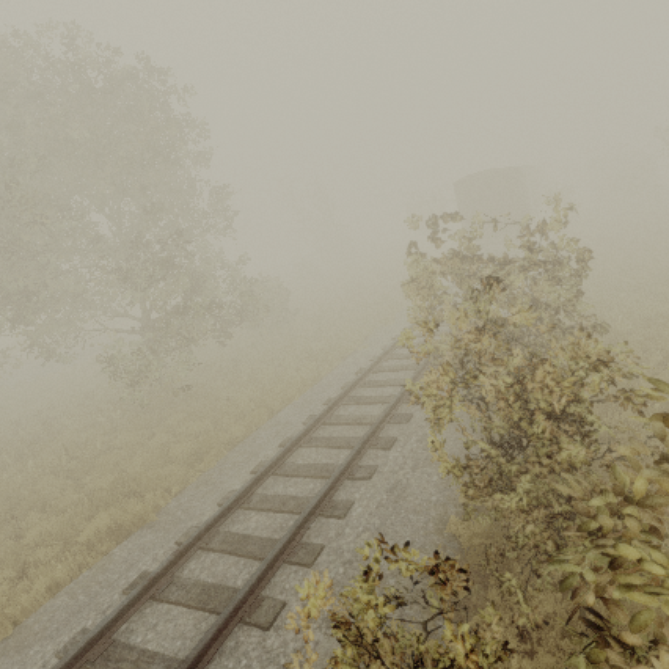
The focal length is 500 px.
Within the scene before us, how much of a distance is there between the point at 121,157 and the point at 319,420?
32.6ft

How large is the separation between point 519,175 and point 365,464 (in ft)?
90.3

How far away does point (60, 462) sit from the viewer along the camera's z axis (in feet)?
43.7

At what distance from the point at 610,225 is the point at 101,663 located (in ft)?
113

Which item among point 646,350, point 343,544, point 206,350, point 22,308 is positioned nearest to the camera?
point 343,544

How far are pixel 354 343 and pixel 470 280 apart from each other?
8.94 meters

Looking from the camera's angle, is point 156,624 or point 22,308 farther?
point 22,308

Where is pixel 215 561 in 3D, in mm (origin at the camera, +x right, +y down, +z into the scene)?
(-1735, 3212, 7574)

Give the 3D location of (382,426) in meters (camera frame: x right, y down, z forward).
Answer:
(0.92, 1.79, 10.54)

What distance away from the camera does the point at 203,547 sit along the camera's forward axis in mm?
7887

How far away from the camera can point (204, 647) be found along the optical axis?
5826mm

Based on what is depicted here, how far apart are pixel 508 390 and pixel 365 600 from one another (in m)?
2.83

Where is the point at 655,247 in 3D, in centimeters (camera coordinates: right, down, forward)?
(1425, -402, 2319)

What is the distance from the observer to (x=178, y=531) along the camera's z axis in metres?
8.59

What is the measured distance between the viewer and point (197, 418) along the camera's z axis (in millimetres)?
14496

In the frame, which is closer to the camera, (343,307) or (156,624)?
(156,624)

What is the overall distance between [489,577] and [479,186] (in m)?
26.2

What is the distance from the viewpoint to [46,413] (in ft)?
61.5

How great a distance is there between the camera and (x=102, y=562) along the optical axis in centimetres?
846

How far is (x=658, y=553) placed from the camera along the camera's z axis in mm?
3163

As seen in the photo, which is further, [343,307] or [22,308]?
[343,307]

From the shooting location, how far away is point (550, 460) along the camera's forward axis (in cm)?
447

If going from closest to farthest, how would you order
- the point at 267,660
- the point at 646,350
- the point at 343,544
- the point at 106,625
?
1. the point at 267,660
2. the point at 106,625
3. the point at 343,544
4. the point at 646,350
